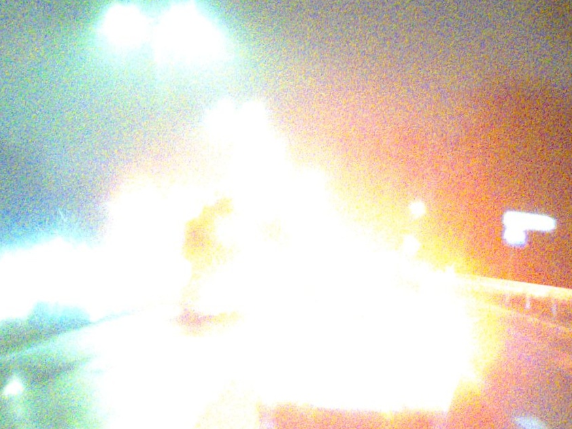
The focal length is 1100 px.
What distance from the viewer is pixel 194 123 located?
43018 millimetres

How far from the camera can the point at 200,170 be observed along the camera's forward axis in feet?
141

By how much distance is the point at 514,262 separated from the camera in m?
39.3

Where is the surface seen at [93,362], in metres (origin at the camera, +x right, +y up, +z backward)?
(-2.82, -2.08, -16.30)

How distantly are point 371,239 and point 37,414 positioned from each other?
397 centimetres

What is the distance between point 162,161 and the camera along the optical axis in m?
43.1

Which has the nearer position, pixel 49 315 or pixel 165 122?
pixel 49 315

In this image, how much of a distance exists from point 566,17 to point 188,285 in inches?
462

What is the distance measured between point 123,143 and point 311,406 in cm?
3478

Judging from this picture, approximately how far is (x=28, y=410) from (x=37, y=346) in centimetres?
795

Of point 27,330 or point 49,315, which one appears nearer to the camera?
point 27,330

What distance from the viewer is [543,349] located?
129 feet

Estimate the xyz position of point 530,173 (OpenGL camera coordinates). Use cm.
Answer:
(884, 141, -3939)

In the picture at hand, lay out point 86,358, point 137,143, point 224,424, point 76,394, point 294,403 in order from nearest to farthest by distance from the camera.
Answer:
point 294,403, point 224,424, point 76,394, point 86,358, point 137,143

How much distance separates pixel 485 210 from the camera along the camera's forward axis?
39.4 m

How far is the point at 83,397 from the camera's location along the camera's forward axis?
12.4m

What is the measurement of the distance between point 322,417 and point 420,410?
804 mm

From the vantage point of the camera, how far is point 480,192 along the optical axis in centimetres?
3971

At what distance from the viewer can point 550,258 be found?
39.4m

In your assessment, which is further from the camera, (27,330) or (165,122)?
(165,122)

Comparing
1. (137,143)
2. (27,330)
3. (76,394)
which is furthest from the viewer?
(137,143)

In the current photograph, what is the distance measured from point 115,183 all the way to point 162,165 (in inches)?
76.3

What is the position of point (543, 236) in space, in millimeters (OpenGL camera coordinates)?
(9352, -773, -39469)
